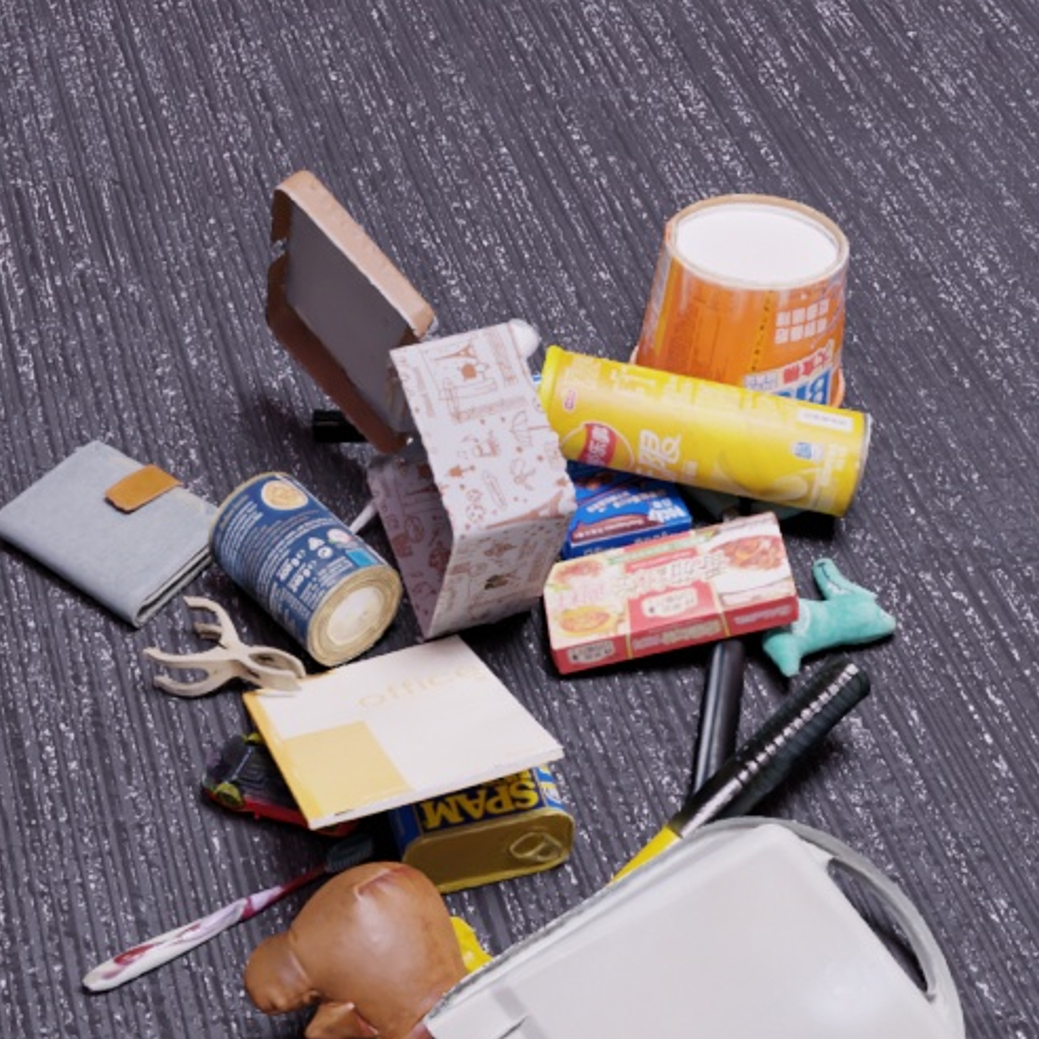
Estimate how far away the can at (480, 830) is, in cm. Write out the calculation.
Endpoints: (401, 859), (568, 809)
Physical size ≈ 10.1 cm
Size in pixels = √((568 - 401)² + (859 - 809)²) = 174 px
Focal length ≈ 1930 px
Distance from the camera = focal length × physical size / size in pixels = 1930 × 10.1 / 174 = 112.0 cm
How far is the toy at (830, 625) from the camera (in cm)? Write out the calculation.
Endpoints: (860, 585), (786, 677)
Physical size ≈ 7.5 cm
Size in pixels = √((860 - 786)² + (677 - 585)²) = 118 px
Distance from the camera = focal length × physical size / size in pixels = 1930 × 7.5 / 118 = 122.7 cm
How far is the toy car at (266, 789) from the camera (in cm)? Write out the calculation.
Endpoints: (229, 738), (345, 835)
Physical size ≈ 9.0 cm
Size in pixels = √((345 - 229)² + (835 - 738)²) = 151 px
Distance from the camera = focal length × physical size / size in pixels = 1930 × 9.0 / 151 = 115.0 cm
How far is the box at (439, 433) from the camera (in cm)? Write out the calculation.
Endpoints: (302, 171), (522, 612)
Physical size ≈ 30.4 cm
Size in pixels = √((522 - 302)² + (612 - 171)²) = 493 px
Distance from the camera = focal length × physical size / size in pixels = 1930 × 30.4 / 493 = 119.0 cm
